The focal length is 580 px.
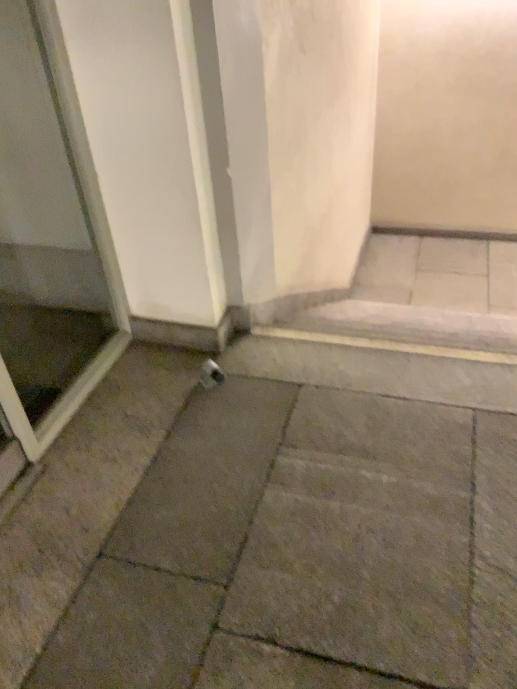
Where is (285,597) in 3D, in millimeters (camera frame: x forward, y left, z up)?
(1379, -67, -622)

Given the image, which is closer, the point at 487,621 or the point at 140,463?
the point at 487,621

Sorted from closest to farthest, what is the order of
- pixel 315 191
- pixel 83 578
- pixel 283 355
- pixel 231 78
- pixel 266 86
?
1. pixel 83 578
2. pixel 231 78
3. pixel 283 355
4. pixel 266 86
5. pixel 315 191

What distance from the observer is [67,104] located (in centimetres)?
177

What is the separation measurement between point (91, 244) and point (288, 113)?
129cm

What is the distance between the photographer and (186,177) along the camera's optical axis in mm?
1798

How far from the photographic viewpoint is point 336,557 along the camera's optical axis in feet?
4.78

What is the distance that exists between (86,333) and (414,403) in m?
1.34

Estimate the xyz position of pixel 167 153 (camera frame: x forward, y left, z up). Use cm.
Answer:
(177, 28, 56)

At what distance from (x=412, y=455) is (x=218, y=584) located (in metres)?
0.68

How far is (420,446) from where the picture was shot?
5.70ft

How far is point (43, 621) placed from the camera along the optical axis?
1.38 m

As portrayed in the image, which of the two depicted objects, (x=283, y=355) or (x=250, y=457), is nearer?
(x=250, y=457)

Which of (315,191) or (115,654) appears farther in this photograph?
(315,191)

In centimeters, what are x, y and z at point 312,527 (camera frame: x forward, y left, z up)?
(153, -15, -51)

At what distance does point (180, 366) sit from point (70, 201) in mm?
739

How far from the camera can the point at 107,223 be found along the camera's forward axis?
200 cm

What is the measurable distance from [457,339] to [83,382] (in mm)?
1608

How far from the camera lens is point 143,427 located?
190 centimetres

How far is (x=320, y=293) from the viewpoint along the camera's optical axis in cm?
383

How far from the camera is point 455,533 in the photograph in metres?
1.48

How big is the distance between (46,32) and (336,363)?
1.38 meters

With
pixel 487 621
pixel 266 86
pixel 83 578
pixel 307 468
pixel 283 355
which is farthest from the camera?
pixel 266 86
